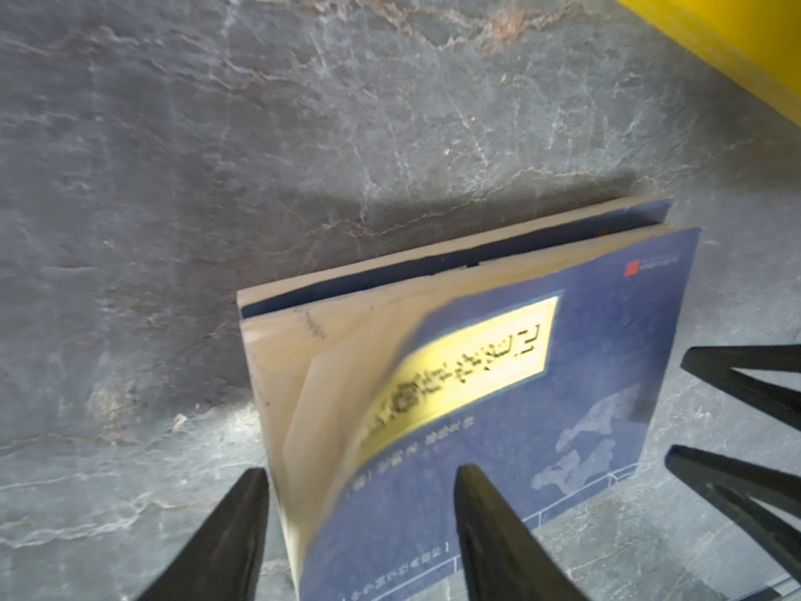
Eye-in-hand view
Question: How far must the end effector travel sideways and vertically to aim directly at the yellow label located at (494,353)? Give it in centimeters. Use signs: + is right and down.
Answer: +4.8, -2.1

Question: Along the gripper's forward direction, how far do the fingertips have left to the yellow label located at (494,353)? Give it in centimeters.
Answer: 3.1

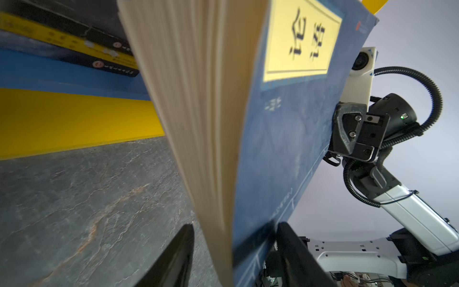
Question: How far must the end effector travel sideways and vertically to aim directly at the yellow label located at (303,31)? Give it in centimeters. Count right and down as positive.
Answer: +2.9, -9.5

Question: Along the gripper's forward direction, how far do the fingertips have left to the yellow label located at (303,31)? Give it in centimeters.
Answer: 1.4

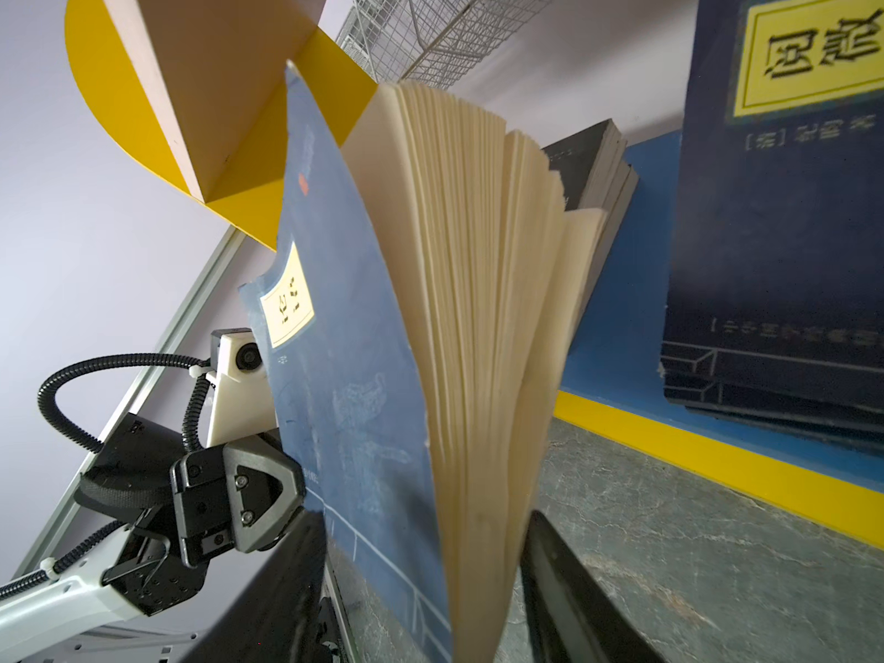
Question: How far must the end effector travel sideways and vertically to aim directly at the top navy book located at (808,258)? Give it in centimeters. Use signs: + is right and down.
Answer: +13.2, -4.8

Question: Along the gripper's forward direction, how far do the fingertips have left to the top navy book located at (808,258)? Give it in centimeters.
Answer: 5.8

